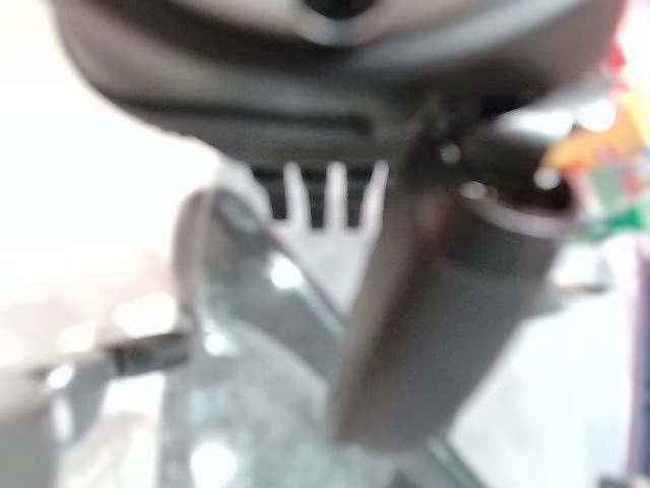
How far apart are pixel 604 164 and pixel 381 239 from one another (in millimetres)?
443

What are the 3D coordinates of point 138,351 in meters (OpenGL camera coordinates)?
(-0.311, -0.149, -0.475)

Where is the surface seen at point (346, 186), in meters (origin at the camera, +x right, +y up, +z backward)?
(0.003, 0.029, -0.130)

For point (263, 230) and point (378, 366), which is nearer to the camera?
point (378, 366)

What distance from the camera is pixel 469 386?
68mm

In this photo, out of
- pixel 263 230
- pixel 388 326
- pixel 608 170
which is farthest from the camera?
pixel 608 170

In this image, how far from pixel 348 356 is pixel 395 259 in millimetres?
35

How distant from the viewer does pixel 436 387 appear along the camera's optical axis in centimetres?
7.0

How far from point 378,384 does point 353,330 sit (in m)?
0.014

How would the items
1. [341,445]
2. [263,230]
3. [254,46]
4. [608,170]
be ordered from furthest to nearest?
[608,170] > [263,230] > [341,445] > [254,46]

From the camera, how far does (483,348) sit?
0.198 ft

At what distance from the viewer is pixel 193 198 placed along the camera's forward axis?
30.5 cm

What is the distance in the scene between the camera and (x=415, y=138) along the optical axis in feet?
0.193

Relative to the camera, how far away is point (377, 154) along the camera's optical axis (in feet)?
0.219

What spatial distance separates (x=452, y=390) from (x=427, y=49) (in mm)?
67

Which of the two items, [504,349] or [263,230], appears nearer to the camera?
[504,349]

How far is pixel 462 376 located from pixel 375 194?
0.104 m

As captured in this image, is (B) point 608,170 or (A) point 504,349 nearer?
(A) point 504,349

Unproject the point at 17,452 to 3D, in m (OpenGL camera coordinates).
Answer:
(-0.141, -0.087, -0.129)

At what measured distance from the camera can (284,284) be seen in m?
0.255

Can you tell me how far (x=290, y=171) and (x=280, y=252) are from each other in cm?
15.2

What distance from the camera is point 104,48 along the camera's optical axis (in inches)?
1.83

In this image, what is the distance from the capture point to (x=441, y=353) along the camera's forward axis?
0.206ft
